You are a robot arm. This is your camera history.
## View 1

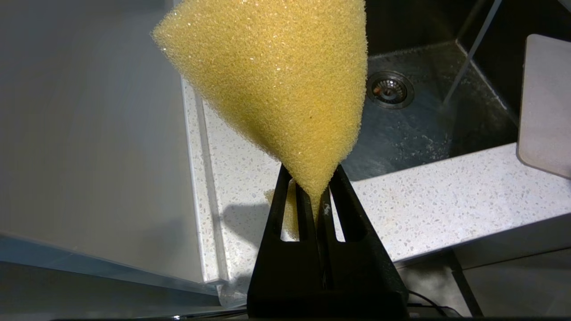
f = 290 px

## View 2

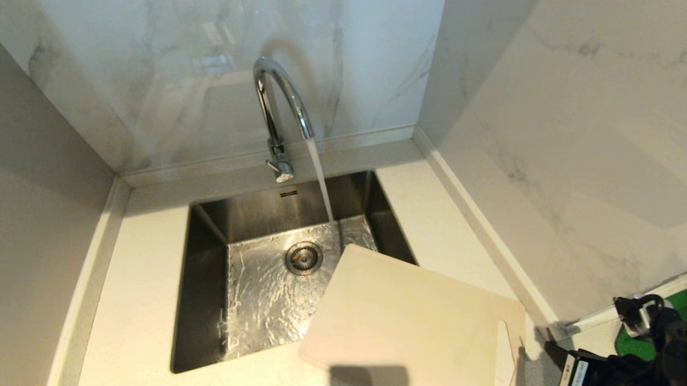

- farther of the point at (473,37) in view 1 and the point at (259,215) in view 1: The point at (473,37) in view 1
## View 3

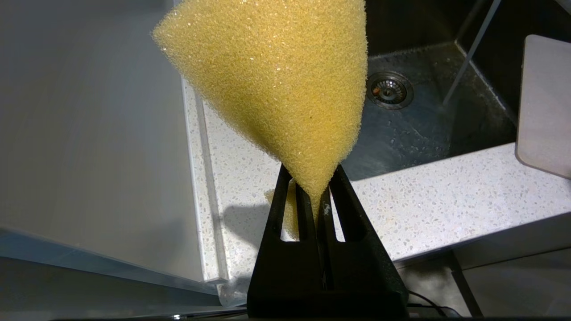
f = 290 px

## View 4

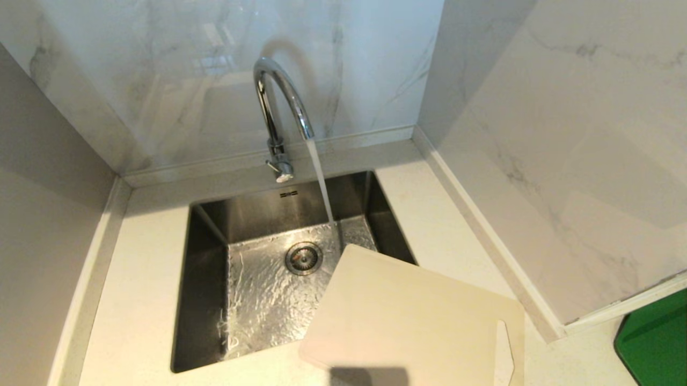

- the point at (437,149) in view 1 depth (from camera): 62.2 cm
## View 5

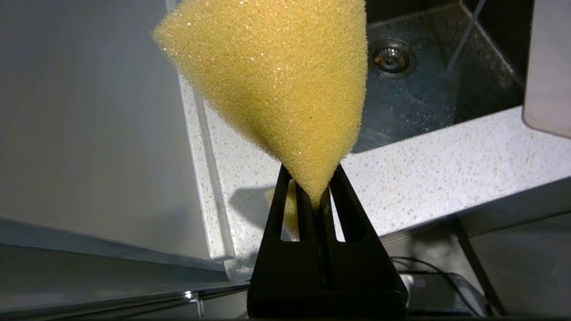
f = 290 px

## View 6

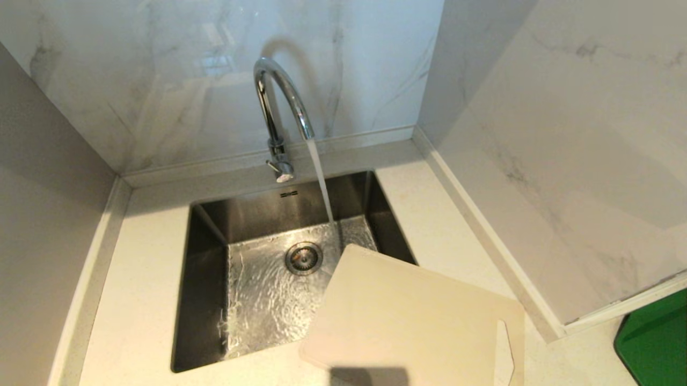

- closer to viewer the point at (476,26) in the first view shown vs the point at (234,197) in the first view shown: The point at (234,197) in the first view shown
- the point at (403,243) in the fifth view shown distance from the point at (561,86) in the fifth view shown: 87.7 cm
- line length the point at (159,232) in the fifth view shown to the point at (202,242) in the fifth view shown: 8.5 cm
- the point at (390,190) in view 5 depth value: 32.9 cm
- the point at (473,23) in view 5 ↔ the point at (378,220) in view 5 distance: 64.3 cm
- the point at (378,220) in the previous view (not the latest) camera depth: 31.7 cm
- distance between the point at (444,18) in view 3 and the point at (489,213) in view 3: 56.7 cm
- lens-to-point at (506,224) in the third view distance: 32.8 cm
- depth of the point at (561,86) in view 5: 37.7 cm
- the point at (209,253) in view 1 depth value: 28.2 cm
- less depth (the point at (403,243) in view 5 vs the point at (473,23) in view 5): The point at (473,23) in view 5
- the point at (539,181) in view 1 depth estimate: 35.5 cm
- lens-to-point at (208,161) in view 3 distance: 34.3 cm
